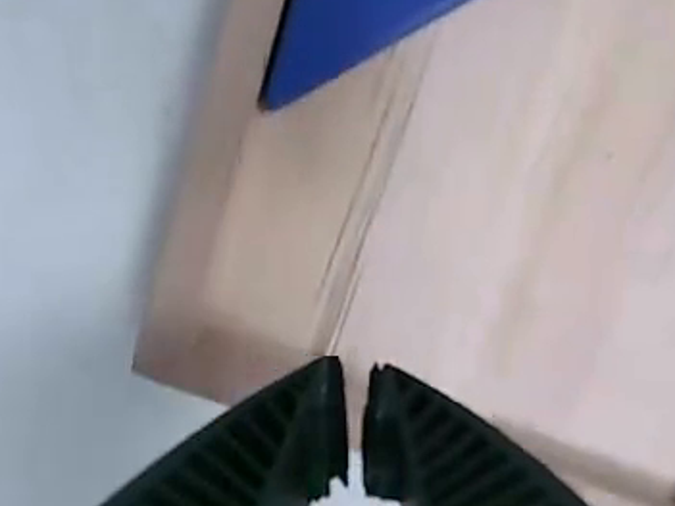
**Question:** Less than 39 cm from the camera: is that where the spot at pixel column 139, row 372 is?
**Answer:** yes

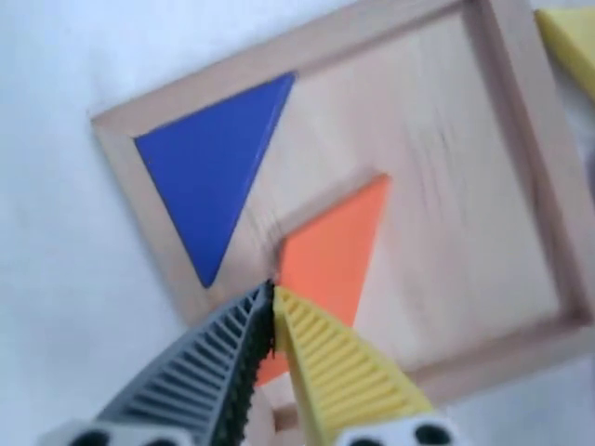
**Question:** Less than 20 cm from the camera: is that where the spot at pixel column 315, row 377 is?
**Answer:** yes

